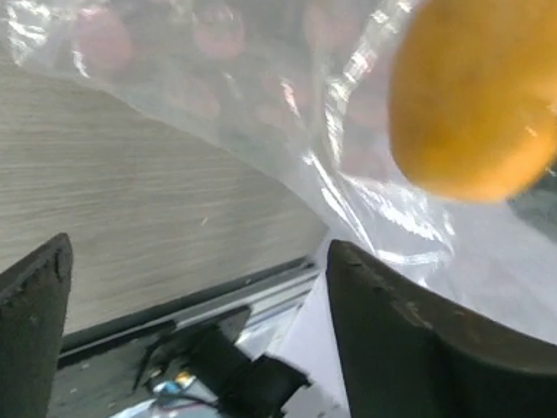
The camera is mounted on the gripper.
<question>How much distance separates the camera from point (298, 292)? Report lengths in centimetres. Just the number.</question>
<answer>91.6</answer>
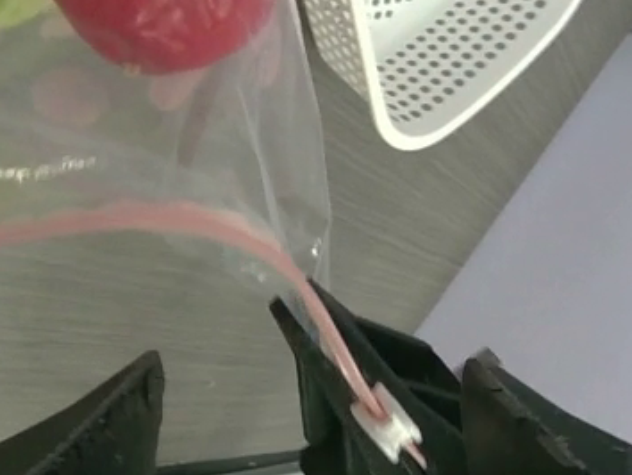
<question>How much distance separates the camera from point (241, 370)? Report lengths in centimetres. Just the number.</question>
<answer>65.6</answer>
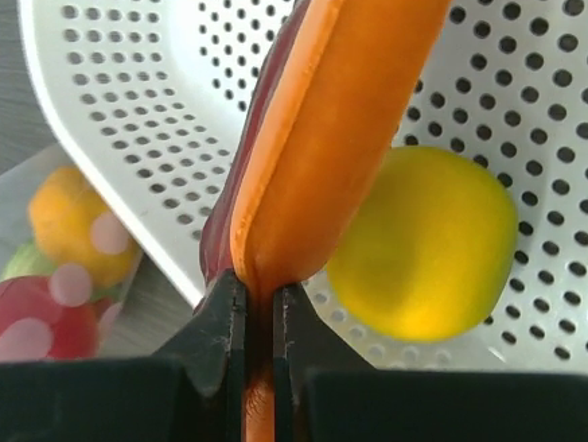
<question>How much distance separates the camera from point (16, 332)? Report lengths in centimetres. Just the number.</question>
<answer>30.4</answer>
